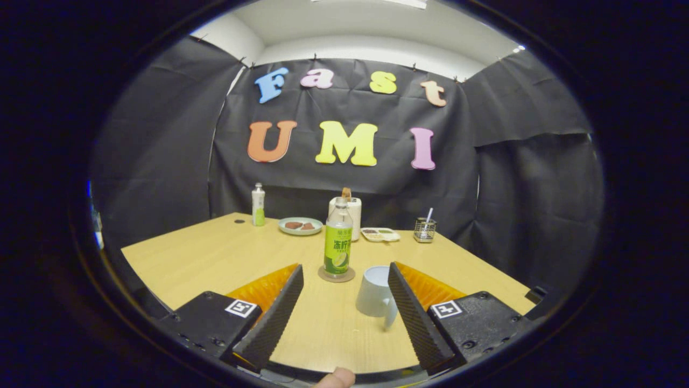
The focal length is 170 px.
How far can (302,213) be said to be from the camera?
3.078 feet

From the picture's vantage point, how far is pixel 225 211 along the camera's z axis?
91.5 cm

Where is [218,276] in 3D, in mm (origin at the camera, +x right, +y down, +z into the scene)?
(-291, 200, 258)

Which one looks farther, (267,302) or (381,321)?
(381,321)

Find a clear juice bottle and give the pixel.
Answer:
(338, 239)

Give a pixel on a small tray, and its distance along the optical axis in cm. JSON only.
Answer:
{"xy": [380, 234], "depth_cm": 72.5}

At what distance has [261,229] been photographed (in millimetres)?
664

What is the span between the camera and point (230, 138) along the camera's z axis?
87.6 centimetres

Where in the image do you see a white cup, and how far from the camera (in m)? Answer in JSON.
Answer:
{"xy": [374, 291], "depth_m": 0.227}

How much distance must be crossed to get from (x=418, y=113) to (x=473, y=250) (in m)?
1.078

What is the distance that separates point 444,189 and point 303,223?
83.8cm

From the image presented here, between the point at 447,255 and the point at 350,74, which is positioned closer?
the point at 447,255

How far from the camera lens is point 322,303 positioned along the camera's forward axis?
0.855 ft

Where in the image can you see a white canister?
(353, 212)

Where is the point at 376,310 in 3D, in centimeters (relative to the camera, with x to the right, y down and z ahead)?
(4.5, 21.5, 22.5)

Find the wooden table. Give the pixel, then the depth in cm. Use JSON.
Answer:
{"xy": [215, 258], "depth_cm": 32.6}

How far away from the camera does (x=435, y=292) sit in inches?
3.44

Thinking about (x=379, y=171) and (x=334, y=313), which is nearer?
(x=334, y=313)

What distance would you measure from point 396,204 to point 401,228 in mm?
165

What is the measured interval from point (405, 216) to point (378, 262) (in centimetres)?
54.3

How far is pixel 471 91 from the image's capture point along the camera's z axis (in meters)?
0.774

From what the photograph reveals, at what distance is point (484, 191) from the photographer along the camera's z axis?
0.832 m

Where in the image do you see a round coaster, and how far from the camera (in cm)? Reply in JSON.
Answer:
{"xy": [344, 278], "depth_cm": 36.4}
